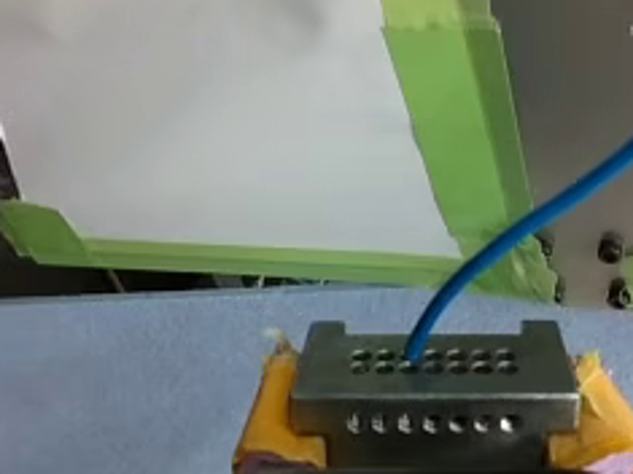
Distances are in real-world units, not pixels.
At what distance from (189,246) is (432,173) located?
0.175m

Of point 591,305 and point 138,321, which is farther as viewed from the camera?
point 138,321

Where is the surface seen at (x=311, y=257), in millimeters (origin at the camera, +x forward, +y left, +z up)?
(432, 3, -11)

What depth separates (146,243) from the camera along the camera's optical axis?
1.581 ft

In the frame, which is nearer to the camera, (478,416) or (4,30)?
(478,416)

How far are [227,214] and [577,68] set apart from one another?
0.687ft

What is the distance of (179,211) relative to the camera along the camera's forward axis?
0.447 m

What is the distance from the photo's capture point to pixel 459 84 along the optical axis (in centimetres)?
30.5

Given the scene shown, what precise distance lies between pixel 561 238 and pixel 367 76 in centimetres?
10.9

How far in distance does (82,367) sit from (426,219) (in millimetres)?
272

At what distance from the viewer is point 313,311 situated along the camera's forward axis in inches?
17.72

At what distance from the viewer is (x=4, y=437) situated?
1.974 ft

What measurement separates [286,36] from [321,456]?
0.236m

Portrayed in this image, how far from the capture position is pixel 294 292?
1.476ft

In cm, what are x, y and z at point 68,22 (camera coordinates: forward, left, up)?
(38.3, 10.9, 9.5)

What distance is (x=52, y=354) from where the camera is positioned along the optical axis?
535mm

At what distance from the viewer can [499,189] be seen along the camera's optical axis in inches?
13.25

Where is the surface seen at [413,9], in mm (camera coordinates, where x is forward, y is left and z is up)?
(289, -34, 81)

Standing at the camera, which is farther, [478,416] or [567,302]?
[567,302]

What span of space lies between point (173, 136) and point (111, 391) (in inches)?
8.29

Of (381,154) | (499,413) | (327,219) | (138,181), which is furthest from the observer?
(138,181)

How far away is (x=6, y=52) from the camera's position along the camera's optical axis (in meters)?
0.424

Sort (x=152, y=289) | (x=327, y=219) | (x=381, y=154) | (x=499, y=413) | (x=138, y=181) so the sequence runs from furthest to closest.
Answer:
(x=152, y=289), (x=138, y=181), (x=327, y=219), (x=381, y=154), (x=499, y=413)
